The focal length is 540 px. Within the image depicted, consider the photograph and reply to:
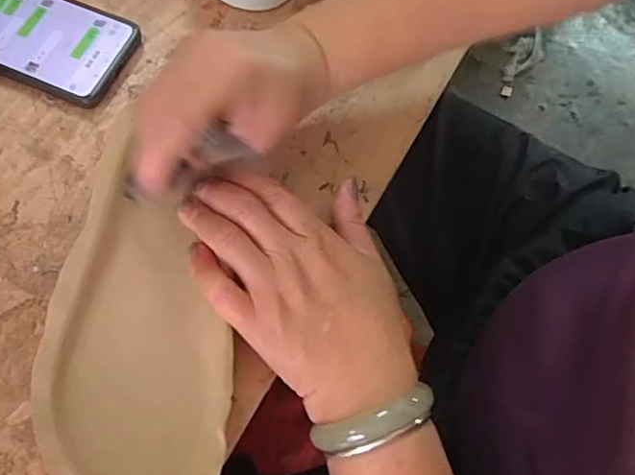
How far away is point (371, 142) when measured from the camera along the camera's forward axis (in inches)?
15.15

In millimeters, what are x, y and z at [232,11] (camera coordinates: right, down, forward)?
(-68, -177, 414)

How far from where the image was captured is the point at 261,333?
0.282 meters

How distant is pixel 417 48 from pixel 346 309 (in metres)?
0.161

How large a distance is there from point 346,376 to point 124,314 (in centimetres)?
12.7

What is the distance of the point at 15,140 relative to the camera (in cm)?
35.0

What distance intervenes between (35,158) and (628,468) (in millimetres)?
359

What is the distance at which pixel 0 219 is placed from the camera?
326mm

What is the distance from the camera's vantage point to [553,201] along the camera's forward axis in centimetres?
51.1

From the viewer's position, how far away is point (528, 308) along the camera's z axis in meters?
0.381

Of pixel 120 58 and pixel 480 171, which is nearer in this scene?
pixel 120 58

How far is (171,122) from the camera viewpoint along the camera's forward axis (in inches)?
9.78

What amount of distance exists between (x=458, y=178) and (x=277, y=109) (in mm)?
353

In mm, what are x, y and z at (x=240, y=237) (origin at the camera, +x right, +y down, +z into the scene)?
(-42, 0, 287)

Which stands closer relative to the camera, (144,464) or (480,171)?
(144,464)

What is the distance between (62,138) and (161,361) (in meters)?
0.178

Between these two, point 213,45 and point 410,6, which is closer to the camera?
point 213,45

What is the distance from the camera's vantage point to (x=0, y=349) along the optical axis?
0.296m

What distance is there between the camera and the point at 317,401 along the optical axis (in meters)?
0.292

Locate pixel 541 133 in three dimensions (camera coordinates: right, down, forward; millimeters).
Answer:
(508, -239, 1301)

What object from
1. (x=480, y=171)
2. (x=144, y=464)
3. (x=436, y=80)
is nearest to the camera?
(x=144, y=464)

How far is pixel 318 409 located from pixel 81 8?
332mm

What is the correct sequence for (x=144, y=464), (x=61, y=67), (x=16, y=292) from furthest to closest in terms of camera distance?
(x=61, y=67)
(x=16, y=292)
(x=144, y=464)
